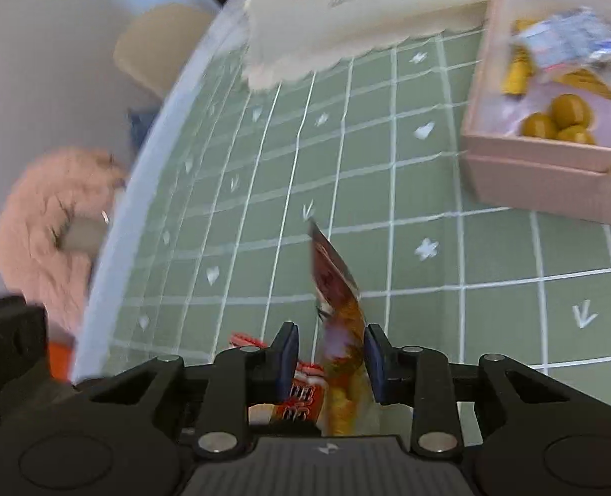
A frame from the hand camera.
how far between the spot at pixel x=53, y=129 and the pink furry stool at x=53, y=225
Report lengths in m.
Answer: 1.113 metres
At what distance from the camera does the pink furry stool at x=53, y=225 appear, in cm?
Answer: 94.6 centimetres
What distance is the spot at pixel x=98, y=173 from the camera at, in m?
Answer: 1.024 metres
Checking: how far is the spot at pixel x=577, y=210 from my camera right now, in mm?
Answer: 186 millimetres
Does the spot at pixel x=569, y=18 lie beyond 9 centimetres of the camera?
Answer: Yes
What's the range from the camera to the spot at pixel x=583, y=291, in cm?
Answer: 17.4 centimetres
